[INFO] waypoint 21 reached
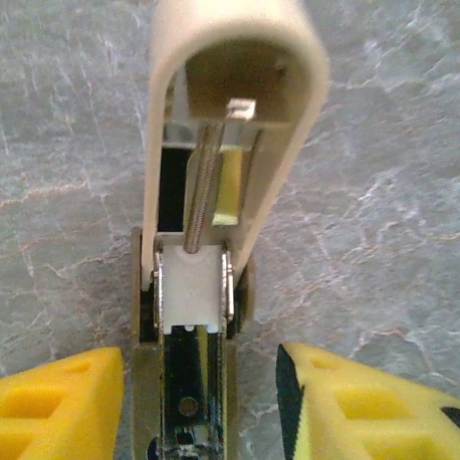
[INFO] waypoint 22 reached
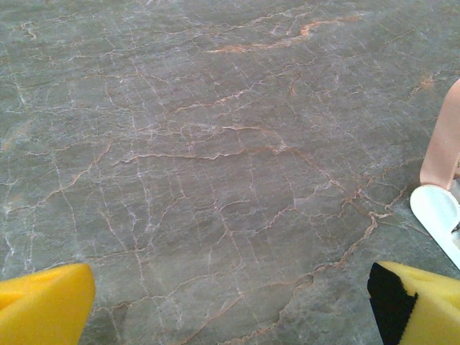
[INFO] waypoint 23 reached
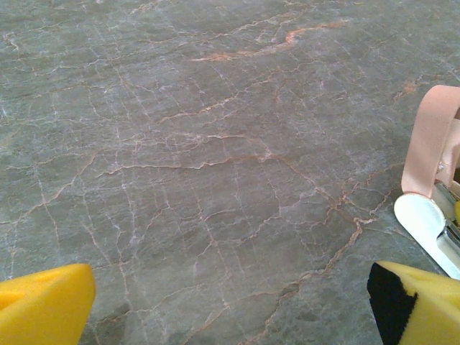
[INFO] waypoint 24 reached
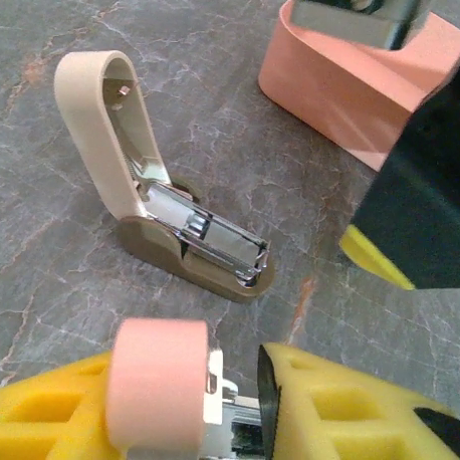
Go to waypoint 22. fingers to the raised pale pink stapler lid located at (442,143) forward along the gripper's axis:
2.6 inches
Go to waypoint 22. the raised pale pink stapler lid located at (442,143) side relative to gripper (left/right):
right
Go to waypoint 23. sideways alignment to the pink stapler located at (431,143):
3.9 inches to the right
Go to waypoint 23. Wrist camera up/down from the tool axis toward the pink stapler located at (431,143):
up
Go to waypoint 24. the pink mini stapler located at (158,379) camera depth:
2.4 inches
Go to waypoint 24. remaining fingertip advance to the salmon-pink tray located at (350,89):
5.6 inches
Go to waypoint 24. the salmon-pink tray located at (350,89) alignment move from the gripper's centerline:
3.0 inches to the right, 1.8 inches up
